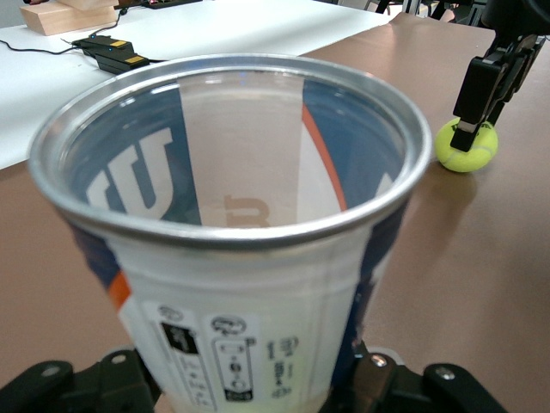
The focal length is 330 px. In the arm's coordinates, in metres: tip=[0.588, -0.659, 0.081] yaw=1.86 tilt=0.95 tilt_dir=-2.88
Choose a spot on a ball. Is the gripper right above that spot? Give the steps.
Ball: at (471, 162)
Where the gripper would land: (259, 399)
Offset right in the picture ≈ 0.246 m
Offset up in the picture ≈ 0.252 m
Picture right, in the arm's axes = (cos(yaw), sin(yaw)) = (cos(1.86), sin(1.86)) = (-0.285, 0.958)
Picture up, in the arm's axes = (-sin(yaw), cos(yaw)) = (-0.958, -0.285)
Move = offset right × picture right + offset up × picture up = 0.246 × (-0.285, 0.958) + 0.252 × (-0.958, -0.285) = (-0.312, 0.164) m
New position = tip + move = (0.588, -0.659) + (-0.312, 0.164) = (0.276, -0.495) m
Length of the move = √((-0.312)² + 0.164²) = 0.352 m
Lined up (within 0.02 m)? 0.352 ≥ 0.02, so no
